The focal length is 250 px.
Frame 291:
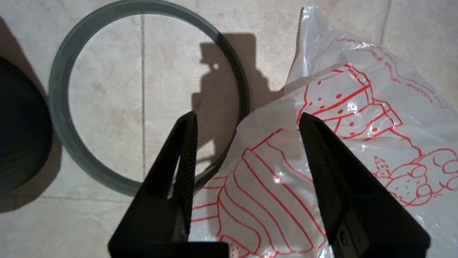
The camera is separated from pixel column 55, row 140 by 35.4 centimetres.
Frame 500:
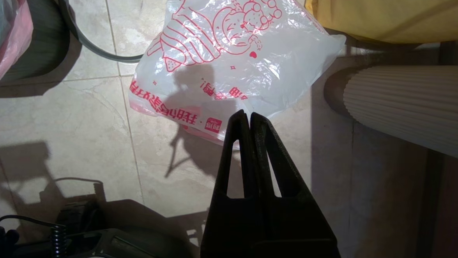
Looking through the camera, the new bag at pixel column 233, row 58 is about 52.1 centimetres away.
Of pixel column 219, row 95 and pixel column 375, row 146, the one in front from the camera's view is pixel column 219, row 95.
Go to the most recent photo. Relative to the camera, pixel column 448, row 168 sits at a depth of 73.6 centimetres.
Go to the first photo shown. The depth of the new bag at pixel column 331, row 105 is 23.7 centimetres.
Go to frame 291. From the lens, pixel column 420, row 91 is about 24.1 centimetres away.
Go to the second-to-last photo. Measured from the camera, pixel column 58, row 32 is 31.3 centimetres away.
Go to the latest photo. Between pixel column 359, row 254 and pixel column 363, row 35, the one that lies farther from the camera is pixel column 359, row 254.
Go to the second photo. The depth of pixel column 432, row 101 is 38.2 centimetres.
